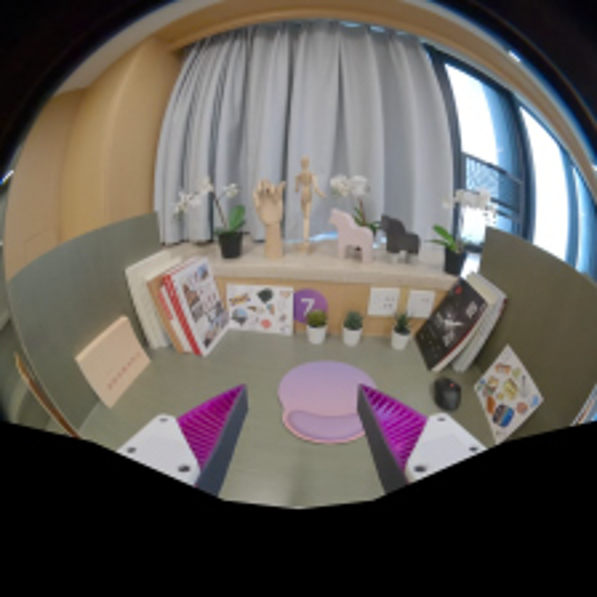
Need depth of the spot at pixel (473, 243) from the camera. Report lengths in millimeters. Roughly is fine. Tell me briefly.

Roughly 1045 mm.

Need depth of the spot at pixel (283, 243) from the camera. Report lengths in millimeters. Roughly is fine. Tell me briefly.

Roughly 913 mm.

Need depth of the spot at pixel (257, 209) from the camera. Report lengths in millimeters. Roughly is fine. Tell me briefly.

Roughly 645 mm.

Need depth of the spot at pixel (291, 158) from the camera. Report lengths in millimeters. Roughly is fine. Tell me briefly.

Roughly 827 mm.

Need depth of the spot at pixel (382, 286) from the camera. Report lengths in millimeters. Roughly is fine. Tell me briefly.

Roughly 639 mm.

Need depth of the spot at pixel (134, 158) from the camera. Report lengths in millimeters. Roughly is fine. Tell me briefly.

Roughly 683 mm.

